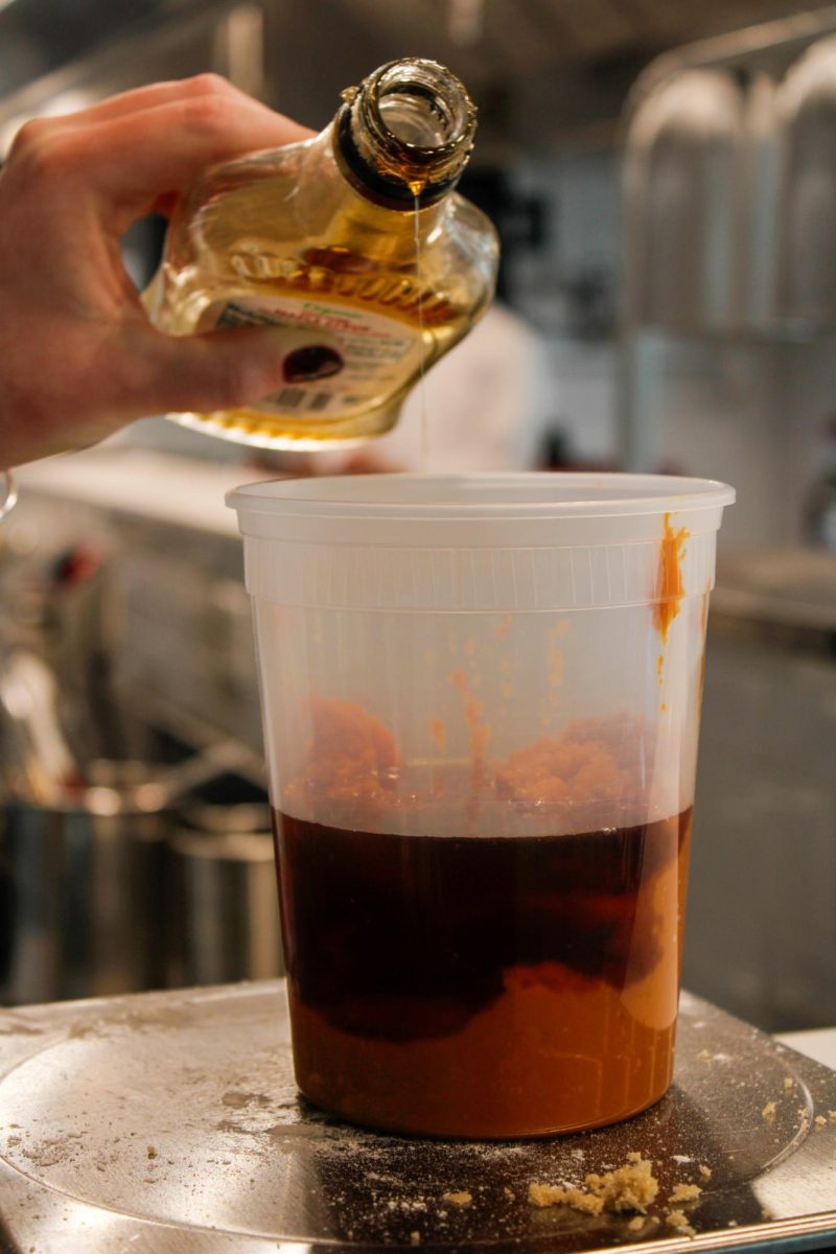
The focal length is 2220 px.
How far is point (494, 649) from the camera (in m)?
0.46
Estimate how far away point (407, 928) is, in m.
0.47
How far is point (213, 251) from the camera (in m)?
0.54
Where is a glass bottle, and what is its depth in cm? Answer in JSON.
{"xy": [338, 257], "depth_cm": 52.5}
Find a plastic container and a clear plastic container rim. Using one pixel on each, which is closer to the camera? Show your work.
Plastic container: at (484, 785), depth ≈ 46.6 cm
Clear plastic container rim: at (482, 494), depth ≈ 54.3 cm
Comparison: 46.6 < 54.3
Closer: plastic container
